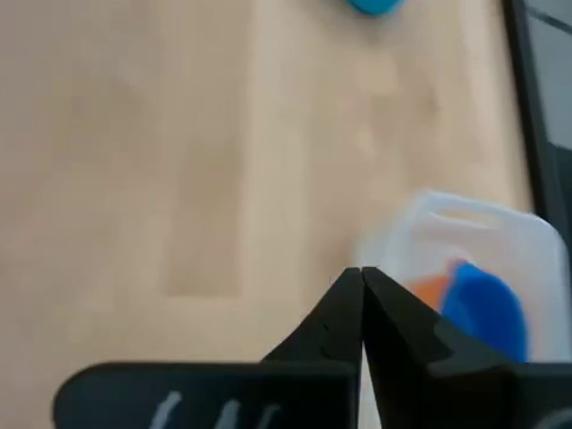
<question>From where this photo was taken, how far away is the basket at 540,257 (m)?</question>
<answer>0.265 metres</answer>
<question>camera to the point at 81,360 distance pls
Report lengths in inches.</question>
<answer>8.7 inches</answer>
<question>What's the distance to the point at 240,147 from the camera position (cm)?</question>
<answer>28.6 centimetres</answer>
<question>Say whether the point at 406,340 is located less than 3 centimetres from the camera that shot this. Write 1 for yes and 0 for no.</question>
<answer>0</answer>
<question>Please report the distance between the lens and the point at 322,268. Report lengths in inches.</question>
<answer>11.1 inches</answer>
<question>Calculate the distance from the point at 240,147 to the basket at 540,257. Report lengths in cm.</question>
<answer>23.4 centimetres</answer>
